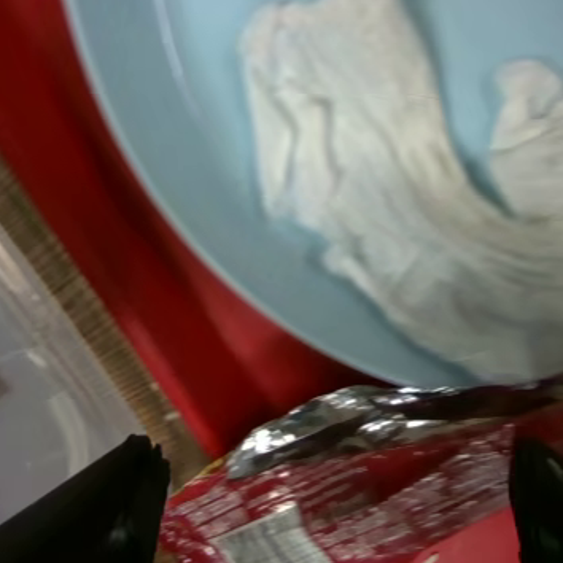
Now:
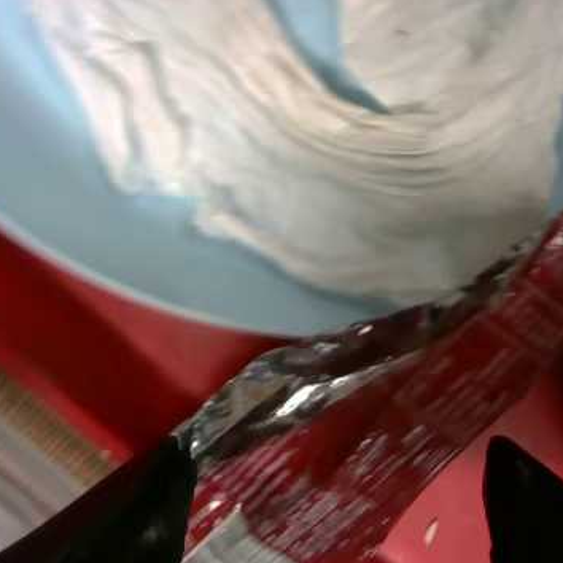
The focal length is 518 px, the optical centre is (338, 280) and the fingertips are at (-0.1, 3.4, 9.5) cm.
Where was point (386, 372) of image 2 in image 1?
[458, 428]
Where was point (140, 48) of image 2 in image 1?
[322, 104]
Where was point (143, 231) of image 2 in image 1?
[278, 252]
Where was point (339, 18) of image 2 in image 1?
[495, 127]
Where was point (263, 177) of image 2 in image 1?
[390, 236]
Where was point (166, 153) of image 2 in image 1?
[314, 192]
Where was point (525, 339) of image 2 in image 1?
out of view
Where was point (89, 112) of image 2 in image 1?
[259, 139]
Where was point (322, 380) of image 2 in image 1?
[396, 419]
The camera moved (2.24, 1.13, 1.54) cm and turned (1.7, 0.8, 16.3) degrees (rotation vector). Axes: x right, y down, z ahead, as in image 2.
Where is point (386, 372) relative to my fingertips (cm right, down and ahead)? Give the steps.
Match in image 1: (458, 428)
Lens distortion: small
Corrected for the turn = (458, 428) rotated by (-1.7, -0.8, -16.3) degrees = (490, 405)
Parallax in x = 490 − 386 = 104 px
Pixels from centre = 490 − 338 = 152 px
Depth = (focal length × move right − pixels from centre × move ahead) ÷ parallax = (518 × 2.24 − 152 × 1.54) ÷ 104 = (1160.32 − 234.08) ÷ 104 = 926.24 ÷ 104 = 8.9 cm
Right of the camera = (x − centre x) × depth ÷ focal length = (386 − 338) × 8.9 ÷ 518 = 0.8 cm
Down from the camera = (y − centre y) × depth ÷ focal length = (372 − 280) × 8.9 ÷ 518 = 1.6 cm
From the fingertips = (right, down, depth) − fingertips = (0.8, 1.6, 8.9) − (-0.1, 3.4, 9.5) = (0.9, -1.8, -0.6) cm
Between the fingers? no
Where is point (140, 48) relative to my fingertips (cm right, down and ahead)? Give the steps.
Match in image 1: (322, 104)
Lens distortion: small
Corrected for the turn = (322, 104) rotated by (-1.7, -0.8, -16.3) degrees = (269, 133)
Parallax in x = 269 − 140 = 129 px
Pixels from centre = 269 − 338 = -69 px
Depth = (focal length × move right − pixels from centre × move ahead) ÷ parallax = (518 × 2.24 − (-69) × 1.54) ÷ 129 = (1160.32 − (-106.26)) ÷ 129 = 1266.58 ÷ 129 = 9.8 cm
Right of the camera = (x − centre x) × depth ÷ focal length = (140 − 338) × 9.8 ÷ 518 = -3.7 cm
Down from the camera = (y − centre y) × depth ÷ focal length = (48 − 280) × 9.8 ÷ 518 = -4.4 cm
From the fingertips = (right, down, depth) − fingertips = (-3.7, -4.4, 9.8) − (-0.1, 3.4, 9.5) = (-3.6, -7.8, 0.3) cm
Between the fingers? no
